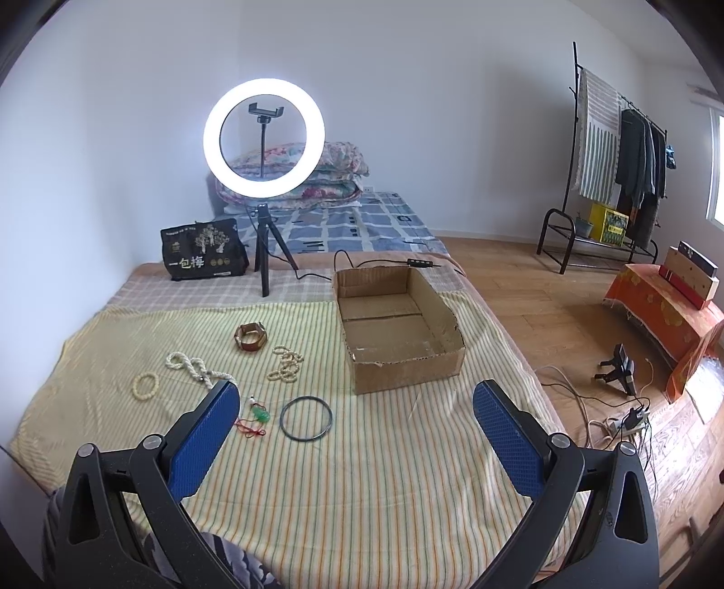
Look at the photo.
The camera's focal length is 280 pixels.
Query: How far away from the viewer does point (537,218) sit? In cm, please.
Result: 178 centimeters.
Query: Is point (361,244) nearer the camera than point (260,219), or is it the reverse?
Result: Point (260,219).
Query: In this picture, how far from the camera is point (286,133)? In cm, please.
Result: 148 centimeters.
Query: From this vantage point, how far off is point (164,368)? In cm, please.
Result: 39 centimeters.
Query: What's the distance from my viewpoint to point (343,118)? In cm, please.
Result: 145 centimeters.
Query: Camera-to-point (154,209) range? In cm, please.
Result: 74 centimeters.
